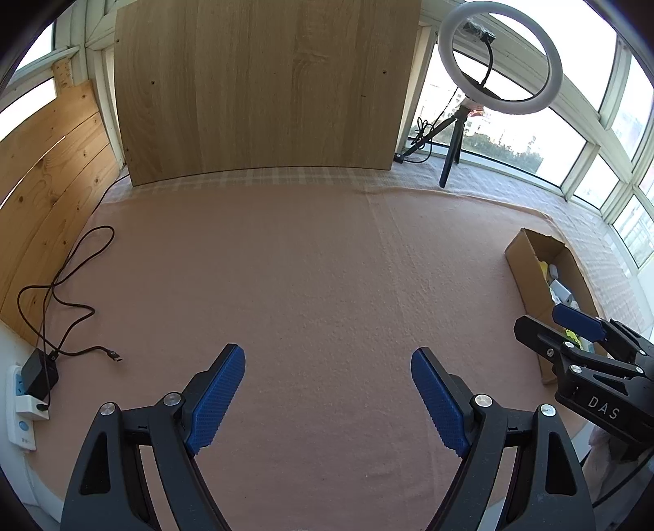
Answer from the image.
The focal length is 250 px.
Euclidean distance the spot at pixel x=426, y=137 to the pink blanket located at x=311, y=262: 45.1 centimeters
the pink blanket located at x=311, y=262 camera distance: 32.3 centimeters
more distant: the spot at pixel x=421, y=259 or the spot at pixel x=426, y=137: The spot at pixel x=426, y=137
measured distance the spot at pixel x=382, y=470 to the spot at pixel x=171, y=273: 33.7 centimeters
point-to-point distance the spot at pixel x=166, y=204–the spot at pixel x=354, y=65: 42.0 centimeters
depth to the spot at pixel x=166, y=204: 36.2 centimeters
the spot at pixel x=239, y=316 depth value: 26.7 centimeters
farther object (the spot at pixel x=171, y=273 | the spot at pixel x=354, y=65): The spot at pixel x=354, y=65
